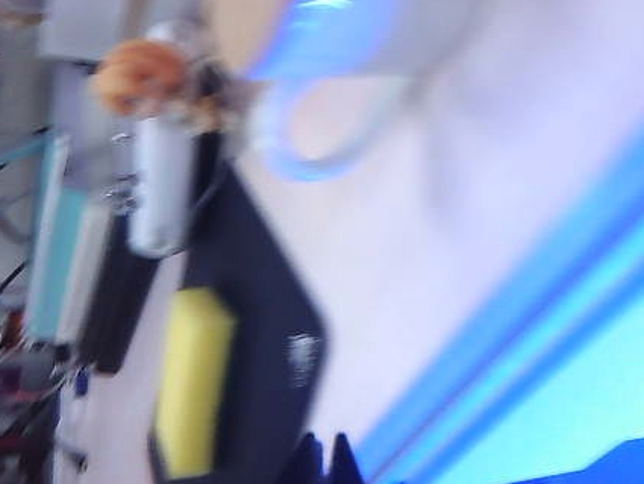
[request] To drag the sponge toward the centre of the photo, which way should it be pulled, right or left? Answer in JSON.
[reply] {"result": "right"}
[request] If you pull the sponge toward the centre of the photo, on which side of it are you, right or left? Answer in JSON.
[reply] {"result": "right"}
